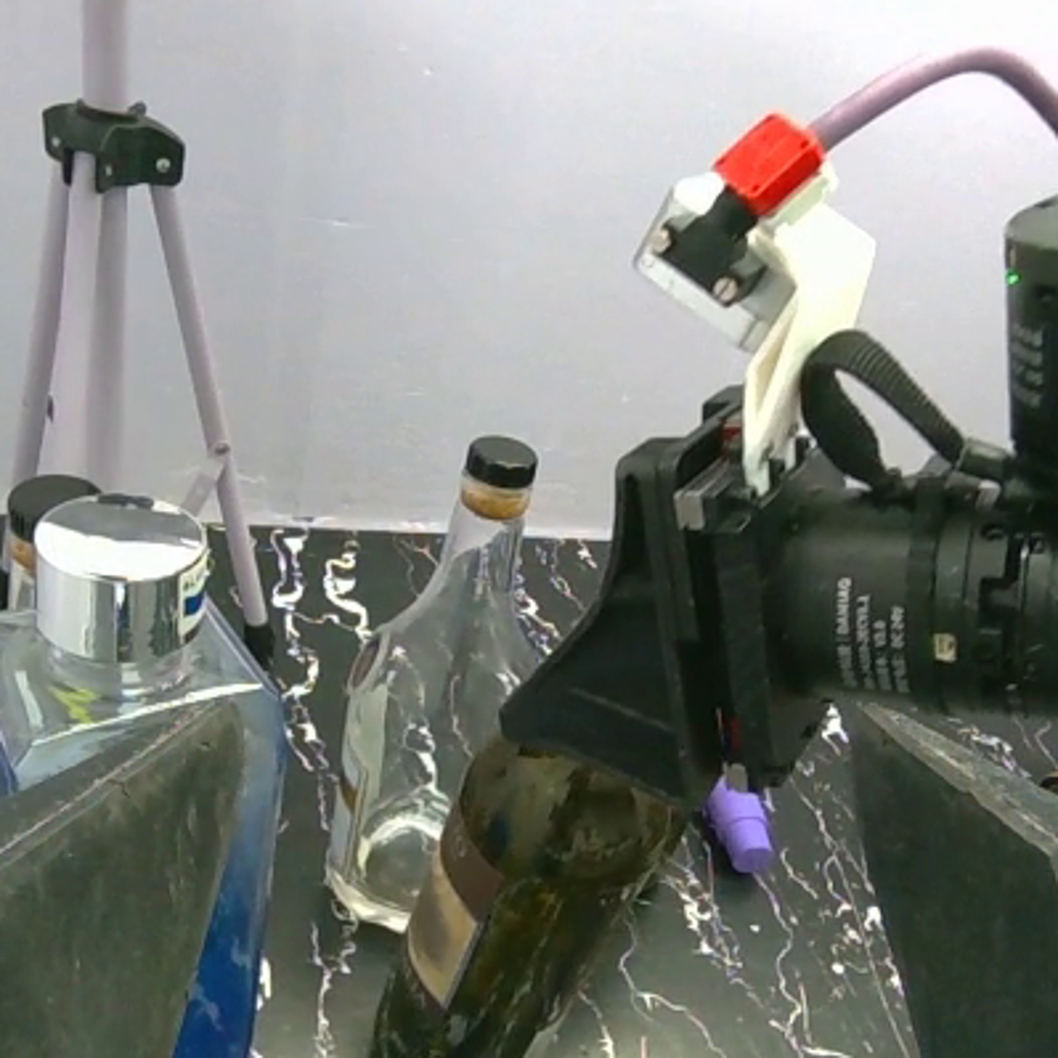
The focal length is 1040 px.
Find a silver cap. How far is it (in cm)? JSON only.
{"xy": [120, 558], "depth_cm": 21.4}
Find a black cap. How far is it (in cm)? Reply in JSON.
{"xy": [499, 462], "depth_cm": 41.2}
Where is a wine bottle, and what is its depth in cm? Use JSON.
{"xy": [552, 841], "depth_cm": 34.4}
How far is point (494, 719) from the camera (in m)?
0.47
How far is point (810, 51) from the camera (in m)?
0.74
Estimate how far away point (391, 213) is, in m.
0.72
